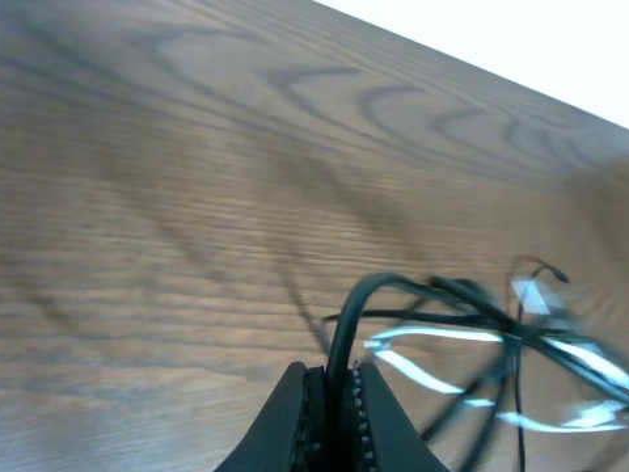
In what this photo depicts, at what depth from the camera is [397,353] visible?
38.0 centimetres

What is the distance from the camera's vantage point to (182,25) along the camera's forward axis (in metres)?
0.34

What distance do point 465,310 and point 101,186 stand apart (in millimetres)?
354

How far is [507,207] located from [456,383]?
0.23 m

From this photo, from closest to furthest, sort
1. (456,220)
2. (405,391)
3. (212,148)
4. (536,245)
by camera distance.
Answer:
(212,148), (405,391), (456,220), (536,245)

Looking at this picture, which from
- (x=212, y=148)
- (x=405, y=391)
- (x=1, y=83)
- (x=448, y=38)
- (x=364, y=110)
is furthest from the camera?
(x=448, y=38)

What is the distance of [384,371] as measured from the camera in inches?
14.48

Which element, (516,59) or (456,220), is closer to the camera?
(456,220)

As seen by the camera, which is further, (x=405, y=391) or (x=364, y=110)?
(x=364, y=110)

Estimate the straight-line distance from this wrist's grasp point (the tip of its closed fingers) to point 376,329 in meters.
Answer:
0.29

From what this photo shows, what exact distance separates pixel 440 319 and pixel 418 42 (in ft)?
1.05

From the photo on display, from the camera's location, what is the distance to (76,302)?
261 mm

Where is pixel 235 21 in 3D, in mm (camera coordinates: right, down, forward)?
(-67, -183, 365)

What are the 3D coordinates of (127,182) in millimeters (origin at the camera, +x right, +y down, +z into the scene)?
(-126, -36, 292)

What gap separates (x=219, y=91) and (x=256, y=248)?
5.10 inches

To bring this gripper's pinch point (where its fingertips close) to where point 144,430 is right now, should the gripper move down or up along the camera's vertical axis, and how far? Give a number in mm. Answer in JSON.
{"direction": "down", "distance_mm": 86}

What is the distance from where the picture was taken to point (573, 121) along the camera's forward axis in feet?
2.17

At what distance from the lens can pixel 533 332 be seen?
494 mm

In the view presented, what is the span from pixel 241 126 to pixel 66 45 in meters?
0.13

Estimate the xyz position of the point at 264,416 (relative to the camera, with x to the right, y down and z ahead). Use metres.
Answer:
(-0.008, 0.029, 0.070)

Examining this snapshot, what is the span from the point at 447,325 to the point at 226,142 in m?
0.27

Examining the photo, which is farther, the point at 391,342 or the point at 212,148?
the point at 391,342

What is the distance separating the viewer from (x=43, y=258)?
0.26 meters

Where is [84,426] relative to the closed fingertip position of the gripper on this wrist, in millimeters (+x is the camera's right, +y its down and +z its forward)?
(-136, 76, 155)

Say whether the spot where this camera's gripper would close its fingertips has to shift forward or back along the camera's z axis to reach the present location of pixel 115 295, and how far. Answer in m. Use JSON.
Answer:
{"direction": "forward", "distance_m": 0.178}

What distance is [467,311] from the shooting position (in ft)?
1.44

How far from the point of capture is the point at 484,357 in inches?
17.31
